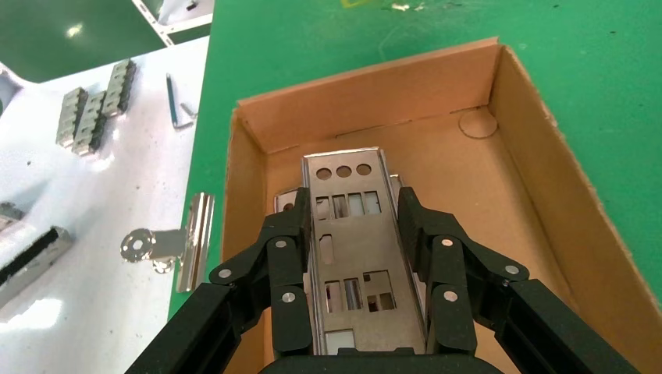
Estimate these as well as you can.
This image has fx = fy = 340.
Please give distance of the box at (375, 93) from the spot at pixel (33, 333). In centimetres, please. Round it. Answer in a sentence.
It's about 45 centimetres.
At what distance from the camera does the box at (375, 93) appear, in centimetres? Round it. Tell me briefly.
23 centimetres from the camera.
What's the distance from my viewpoint to the spot at pixel (33, 333), in centimetres? Round it. Answer in a sentence.
The depth is 38 centimetres.
